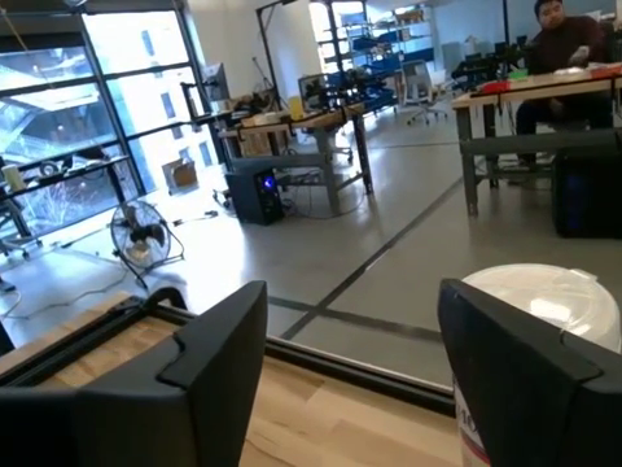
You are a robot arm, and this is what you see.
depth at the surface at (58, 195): 4.5 m
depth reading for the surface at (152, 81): 5.1 m
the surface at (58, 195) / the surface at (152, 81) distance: 1.7 m
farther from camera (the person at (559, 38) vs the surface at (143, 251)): The surface at (143, 251)
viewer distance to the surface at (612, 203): 2.2 m
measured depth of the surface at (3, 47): 4.3 m
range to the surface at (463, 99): 2.7 m
